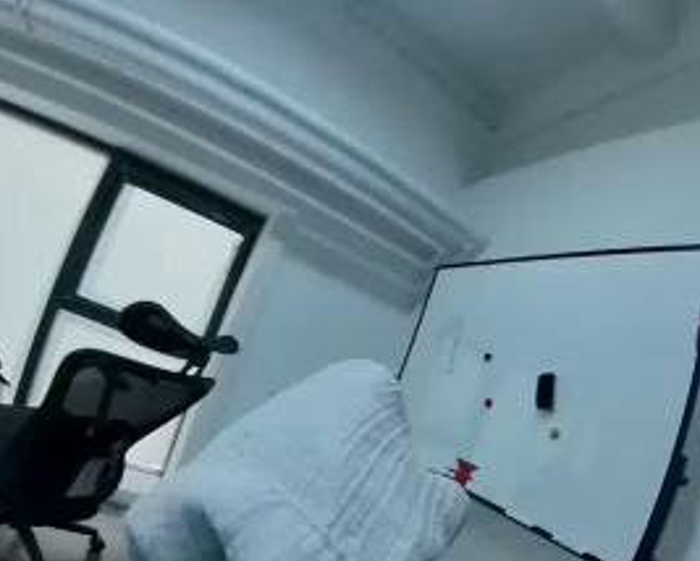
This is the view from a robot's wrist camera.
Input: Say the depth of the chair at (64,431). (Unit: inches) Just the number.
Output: 32.2
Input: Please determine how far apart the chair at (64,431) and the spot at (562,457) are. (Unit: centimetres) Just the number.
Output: 138.8
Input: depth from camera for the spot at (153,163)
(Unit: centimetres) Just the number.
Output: 207.5
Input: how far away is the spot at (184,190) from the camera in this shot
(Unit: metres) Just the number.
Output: 2.178
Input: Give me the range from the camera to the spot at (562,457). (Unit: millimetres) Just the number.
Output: 1019
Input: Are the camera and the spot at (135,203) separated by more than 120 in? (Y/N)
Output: N
